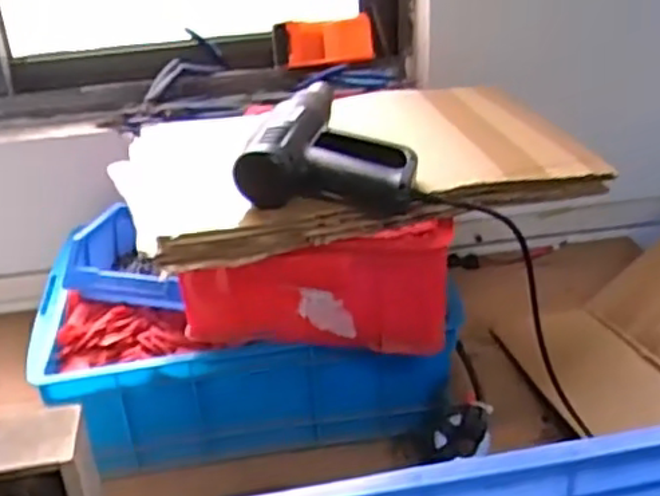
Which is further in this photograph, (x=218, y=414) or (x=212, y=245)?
(x=218, y=414)

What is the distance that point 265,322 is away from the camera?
847 millimetres

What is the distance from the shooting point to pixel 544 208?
1327 millimetres

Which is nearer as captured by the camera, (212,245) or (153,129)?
(212,245)

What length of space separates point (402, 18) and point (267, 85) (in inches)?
9.56

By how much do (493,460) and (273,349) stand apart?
0.365 meters

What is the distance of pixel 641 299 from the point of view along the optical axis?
1158 mm

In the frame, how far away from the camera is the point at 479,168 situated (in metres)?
0.804

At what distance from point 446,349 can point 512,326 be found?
10.96 inches

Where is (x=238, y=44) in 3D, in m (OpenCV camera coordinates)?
(-0.150, -0.334, 1.212)

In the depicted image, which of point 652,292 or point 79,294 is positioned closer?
point 79,294

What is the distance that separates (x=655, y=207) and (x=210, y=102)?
79.5 cm

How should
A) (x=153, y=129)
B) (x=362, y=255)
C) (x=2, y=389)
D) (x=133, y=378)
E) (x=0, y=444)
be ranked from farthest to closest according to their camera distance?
(x=2, y=389) > (x=153, y=129) > (x=133, y=378) > (x=362, y=255) > (x=0, y=444)

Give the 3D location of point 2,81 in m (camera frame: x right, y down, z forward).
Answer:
(-0.532, -0.270, 1.173)

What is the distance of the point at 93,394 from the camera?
2.762ft

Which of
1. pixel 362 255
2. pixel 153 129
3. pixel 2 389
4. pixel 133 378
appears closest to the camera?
pixel 362 255

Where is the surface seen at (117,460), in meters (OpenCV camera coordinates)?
(-0.256, 0.254, 0.885)

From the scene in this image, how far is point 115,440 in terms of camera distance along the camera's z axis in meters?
0.875

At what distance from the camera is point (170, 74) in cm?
117.5

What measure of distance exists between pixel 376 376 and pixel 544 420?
0.784ft

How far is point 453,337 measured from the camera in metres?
0.877

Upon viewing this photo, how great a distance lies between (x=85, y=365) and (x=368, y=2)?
720mm

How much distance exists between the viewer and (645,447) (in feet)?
1.957
